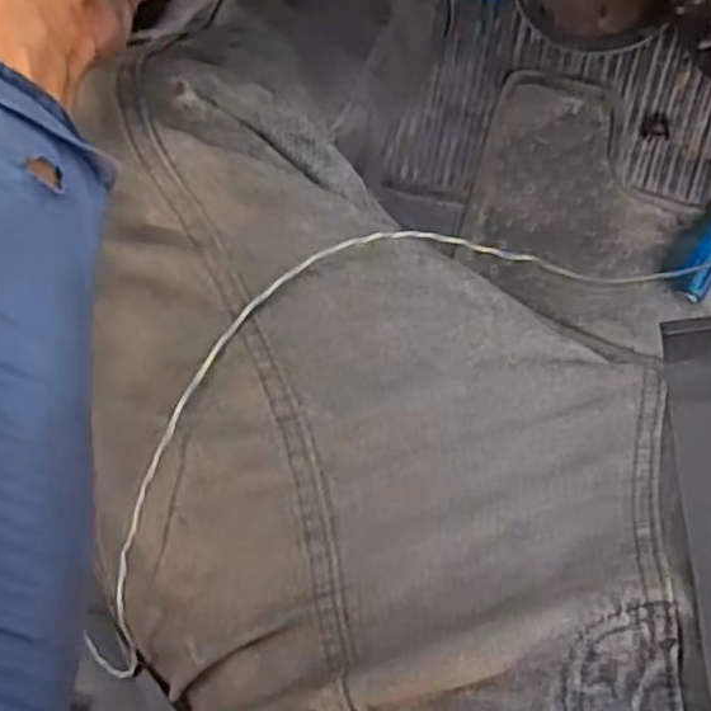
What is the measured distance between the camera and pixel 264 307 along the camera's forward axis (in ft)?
1.20

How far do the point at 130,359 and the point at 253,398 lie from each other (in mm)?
61

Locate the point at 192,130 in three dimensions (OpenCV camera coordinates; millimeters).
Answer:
(-71, -100, 391)

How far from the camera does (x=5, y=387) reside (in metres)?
0.26

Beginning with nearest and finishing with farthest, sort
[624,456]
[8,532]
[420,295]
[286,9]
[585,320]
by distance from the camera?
[8,532], [624,456], [420,295], [286,9], [585,320]

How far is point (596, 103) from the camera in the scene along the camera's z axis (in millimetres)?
767

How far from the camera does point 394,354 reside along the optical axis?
0.36 meters

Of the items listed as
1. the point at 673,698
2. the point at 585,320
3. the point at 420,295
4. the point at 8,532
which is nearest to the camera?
the point at 8,532

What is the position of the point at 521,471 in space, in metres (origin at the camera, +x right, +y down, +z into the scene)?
(0.070, 0.049, 0.337)

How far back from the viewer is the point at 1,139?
27.6 centimetres

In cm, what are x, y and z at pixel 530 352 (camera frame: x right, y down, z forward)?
(7.8, 0.0, 36.0)

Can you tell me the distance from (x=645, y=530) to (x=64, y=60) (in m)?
0.27

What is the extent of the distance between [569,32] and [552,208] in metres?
0.17

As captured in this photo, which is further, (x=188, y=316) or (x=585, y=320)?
(x=585, y=320)

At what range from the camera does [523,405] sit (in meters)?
0.35

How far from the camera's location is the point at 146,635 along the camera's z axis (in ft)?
1.20

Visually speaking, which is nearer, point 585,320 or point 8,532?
point 8,532

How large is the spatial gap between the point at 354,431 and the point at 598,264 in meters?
0.47

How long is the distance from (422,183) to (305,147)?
1.337 feet

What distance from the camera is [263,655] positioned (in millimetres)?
329

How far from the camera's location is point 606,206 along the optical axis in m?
0.76

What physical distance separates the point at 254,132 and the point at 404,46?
0.21 meters

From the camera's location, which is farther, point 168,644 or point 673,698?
point 168,644
